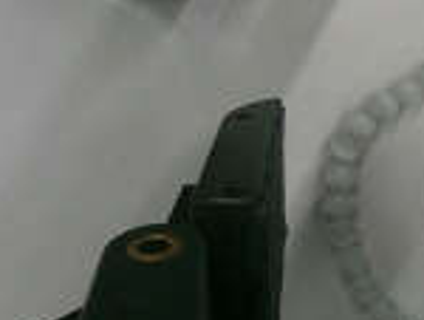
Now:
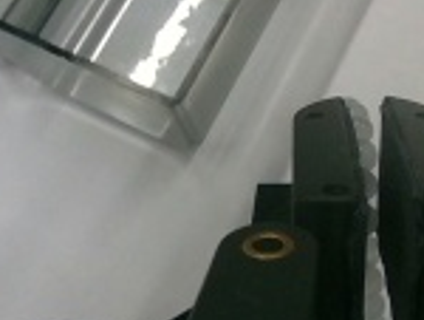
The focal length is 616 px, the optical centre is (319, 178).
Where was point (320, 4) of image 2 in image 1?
out of view
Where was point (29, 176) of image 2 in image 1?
out of view
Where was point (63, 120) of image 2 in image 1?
out of view
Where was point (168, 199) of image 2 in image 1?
[143, 75]
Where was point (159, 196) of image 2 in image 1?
[131, 71]
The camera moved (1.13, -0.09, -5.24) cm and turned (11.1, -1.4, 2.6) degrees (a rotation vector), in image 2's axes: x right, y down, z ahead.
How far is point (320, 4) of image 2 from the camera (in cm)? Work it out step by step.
Match in image 1: out of view, so can't triangulate
Depth by eye ≈ 19.6 cm
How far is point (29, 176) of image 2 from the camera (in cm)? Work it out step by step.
Match in image 1: out of view, so can't triangulate
Depth by eye ≈ 18.0 cm
